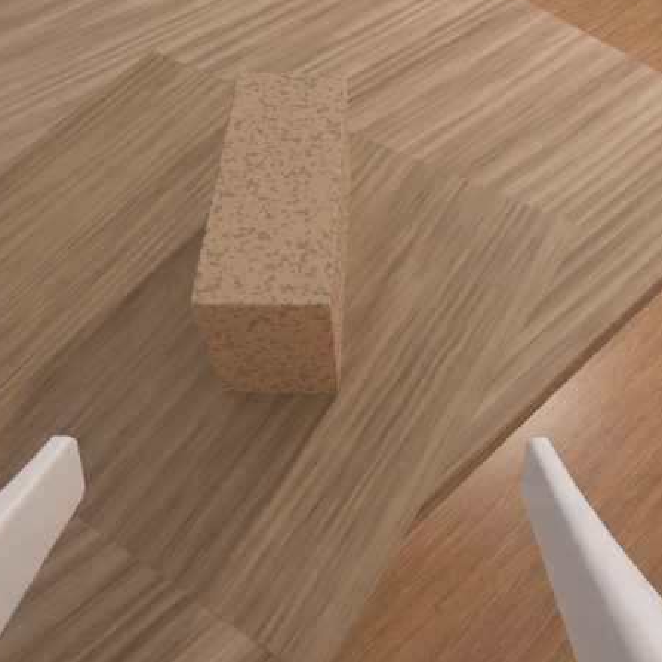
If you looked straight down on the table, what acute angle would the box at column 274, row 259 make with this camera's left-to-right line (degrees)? 87
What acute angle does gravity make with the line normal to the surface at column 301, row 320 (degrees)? 90
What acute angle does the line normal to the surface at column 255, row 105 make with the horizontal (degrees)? 90
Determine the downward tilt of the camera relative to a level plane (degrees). 57
